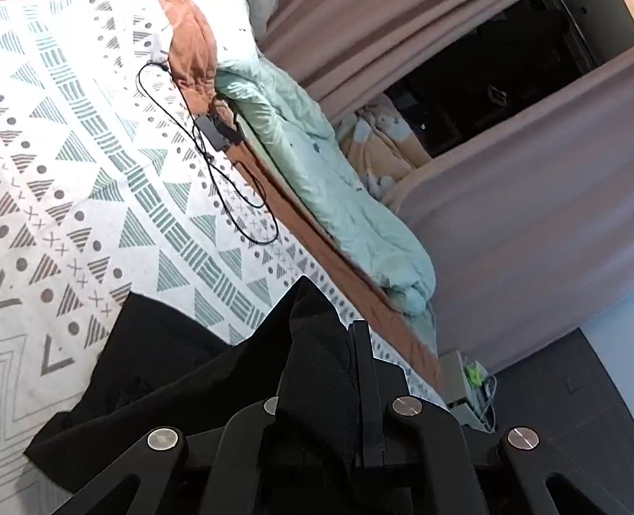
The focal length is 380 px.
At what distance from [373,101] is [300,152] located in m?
0.707

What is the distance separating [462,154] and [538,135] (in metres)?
0.376

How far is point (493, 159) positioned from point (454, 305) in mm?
775

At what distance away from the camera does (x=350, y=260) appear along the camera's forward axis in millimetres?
1163

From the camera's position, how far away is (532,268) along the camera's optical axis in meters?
1.685

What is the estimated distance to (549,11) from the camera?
4.775ft

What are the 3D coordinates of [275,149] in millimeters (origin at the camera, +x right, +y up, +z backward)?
(-126, 323, -1094)

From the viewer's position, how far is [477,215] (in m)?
1.605

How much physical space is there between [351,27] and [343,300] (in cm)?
110.7

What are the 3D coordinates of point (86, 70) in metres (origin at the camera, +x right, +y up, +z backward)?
(-0.426, 0.328, -0.527)

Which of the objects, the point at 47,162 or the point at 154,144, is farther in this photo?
the point at 154,144

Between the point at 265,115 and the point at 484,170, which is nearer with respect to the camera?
the point at 265,115

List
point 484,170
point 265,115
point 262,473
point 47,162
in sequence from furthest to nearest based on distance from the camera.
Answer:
1. point 484,170
2. point 265,115
3. point 47,162
4. point 262,473

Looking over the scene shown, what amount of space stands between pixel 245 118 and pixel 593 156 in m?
1.548

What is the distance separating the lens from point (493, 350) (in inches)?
77.00

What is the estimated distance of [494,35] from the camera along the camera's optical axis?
1.504 metres

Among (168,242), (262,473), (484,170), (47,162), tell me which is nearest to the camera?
(262,473)

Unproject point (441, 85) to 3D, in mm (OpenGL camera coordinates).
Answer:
(643, 893, -1737)

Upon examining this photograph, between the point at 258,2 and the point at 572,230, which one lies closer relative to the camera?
the point at 258,2

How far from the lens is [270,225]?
2.873ft

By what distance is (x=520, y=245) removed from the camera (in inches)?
64.58

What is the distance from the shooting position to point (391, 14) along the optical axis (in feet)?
4.164

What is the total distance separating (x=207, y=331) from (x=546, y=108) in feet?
5.139
